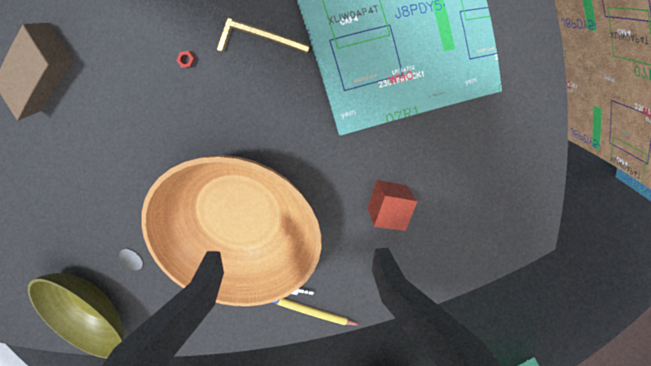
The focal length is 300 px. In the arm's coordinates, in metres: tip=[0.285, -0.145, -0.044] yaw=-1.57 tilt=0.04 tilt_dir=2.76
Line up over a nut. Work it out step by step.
Nut: pixel (181, 61)
Going straight down, the gripper lands at: (298, 207)
Offset right in the image ≈ -0.071 m
Offset up in the image ≈ 0.093 m
Image right, in the arm's axes = (cos(yaw), sin(yaw)) = (cos(-1.57), sin(-1.57)) = (0.001, -1.000)
Image up, in the arm's axes = (-sin(yaw), cos(yaw)) = (1.000, 0.001)
Move = offset right × image right + offset up × image up = -0.071 × (0.001, -1.000) + 0.093 × (1.000, 0.001) = (0.093, 0.071) m
Goal = tip + move = (0.285, -0.145) + (0.093, 0.071) = (0.378, -0.074) m
Length of the move = √(0.093² + 0.071²) = 0.117 m
Already lined up (within 0.02 m)? 0.117 ≥ 0.02, so no
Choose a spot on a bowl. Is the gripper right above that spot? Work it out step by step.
Bowl: pixel (233, 225)
Going straight down, the gripper lands at: (298, 207)
Offset right in the image ≈ -0.048 m
Offset up in the image ≈ -0.025 m
Image right, in the arm's axes = (cos(yaw), sin(yaw)) = (cos(-1.57), sin(-1.57)) = (0.001, -1.000)
Image up, in the arm's axes = (-sin(yaw), cos(yaw)) = (1.000, 0.001)
Move = offset right × image right + offset up × image up = -0.048 × (0.001, -1.000) + (-0.025) × (1.000, 0.001) = (-0.025, 0.048) m
Goal = tip + move = (0.285, -0.145) + (-0.025, 0.048) = (0.260, -0.097) m
Length of the move = √((-0.025)² + 0.048²) = 0.054 m
Lined up (within 0.02 m)? 0.054 ≥ 0.02, so no
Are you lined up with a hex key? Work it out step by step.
Hex key: pixel (258, 33)
Going straight down, the gripper lands at: (298, 207)
Offset right in the image ≈ -0.022 m
Offset up in the image ≈ 0.107 m
Image right, in the arm's axes = (cos(yaw), sin(yaw)) = (cos(-1.57), sin(-1.57)) = (0.001, -1.000)
Image up, in the arm's axes = (-sin(yaw), cos(yaw)) = (1.000, 0.001)
Move = offset right × image right + offset up × image up = -0.022 × (0.001, -1.000) + 0.107 × (1.000, 0.001) = (0.107, 0.022) m
Goal = tip + move = (0.285, -0.145) + (0.107, 0.022) = (0.392, -0.123) m
Length of the move = √(0.107² + 0.022²) = 0.109 m
Lined up (within 0.02 m)? 0.109 ≥ 0.02, so no
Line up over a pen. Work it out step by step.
Pen: pixel (314, 311)
Going straight down, the gripper lands at: (298, 207)
Offset right in the image ≈ 0.013 m
Offset up in the image ≈ -0.120 m
Image right, in the arm's axes = (cos(yaw), sin(yaw)) = (cos(-1.57), sin(-1.57)) = (0.001, -1.000)
Image up, in the arm's axes = (-sin(yaw), cos(yaw)) = (1.000, 0.001)
Move = offset right × image right + offset up × image up = 0.013 × (0.001, -1.000) + (-0.120) × (1.000, 0.001) = (-0.120, -0.013) m
Goal = tip + move = (0.285, -0.145) + (-0.120, -0.013) = (0.165, -0.158) m
Length of the move = √((-0.120)² + (-0.013)²) = 0.121 m
Already lined up (within 0.02 m)? 0.121 ≥ 0.02, so no
